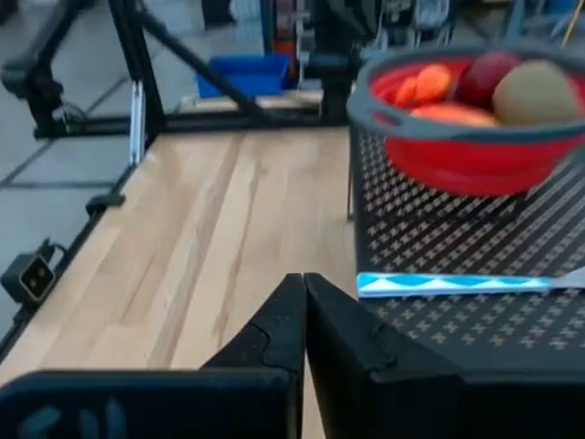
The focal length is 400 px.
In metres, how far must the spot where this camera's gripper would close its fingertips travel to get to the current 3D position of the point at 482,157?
0.22

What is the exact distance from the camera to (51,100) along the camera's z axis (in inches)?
30.31

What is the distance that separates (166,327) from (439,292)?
28.5 centimetres

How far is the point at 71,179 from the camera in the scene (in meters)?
2.30

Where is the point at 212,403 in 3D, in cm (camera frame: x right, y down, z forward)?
(-0.7, 1.6, 3.4)

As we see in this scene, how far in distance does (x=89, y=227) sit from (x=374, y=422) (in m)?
0.59

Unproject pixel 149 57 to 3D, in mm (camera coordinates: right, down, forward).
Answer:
(-263, -296, 700)

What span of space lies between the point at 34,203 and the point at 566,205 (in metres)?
2.46

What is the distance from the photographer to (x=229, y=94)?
2.394 feet

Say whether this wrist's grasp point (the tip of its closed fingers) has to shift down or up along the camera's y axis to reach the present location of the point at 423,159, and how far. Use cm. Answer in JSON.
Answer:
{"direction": "up", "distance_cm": 6.6}

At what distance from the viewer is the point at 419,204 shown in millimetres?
342

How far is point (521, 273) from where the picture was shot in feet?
0.91

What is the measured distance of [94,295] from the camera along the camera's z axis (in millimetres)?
455

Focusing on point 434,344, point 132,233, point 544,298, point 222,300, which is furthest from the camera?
point 132,233

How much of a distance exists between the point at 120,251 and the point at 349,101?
0.37 m

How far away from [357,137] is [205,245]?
238 mm

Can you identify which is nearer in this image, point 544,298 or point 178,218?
point 544,298

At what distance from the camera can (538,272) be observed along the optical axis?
0.905 ft

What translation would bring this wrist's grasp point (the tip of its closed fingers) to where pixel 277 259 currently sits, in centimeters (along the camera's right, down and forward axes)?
(-2.2, 3.0, 38.3)

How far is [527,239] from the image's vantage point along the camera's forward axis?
0.30 metres

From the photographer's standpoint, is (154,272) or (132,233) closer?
(154,272)

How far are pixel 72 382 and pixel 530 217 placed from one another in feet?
1.15

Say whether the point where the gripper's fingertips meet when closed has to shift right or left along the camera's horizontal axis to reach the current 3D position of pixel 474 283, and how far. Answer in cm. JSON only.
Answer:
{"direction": "right", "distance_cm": 11.9}

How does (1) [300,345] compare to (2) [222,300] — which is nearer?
(1) [300,345]

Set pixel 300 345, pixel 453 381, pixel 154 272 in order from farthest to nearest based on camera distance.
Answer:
pixel 154 272 > pixel 300 345 > pixel 453 381

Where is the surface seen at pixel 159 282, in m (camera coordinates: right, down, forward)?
(-0.164, 0.077, 0.469)

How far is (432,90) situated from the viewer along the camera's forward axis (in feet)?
1.18
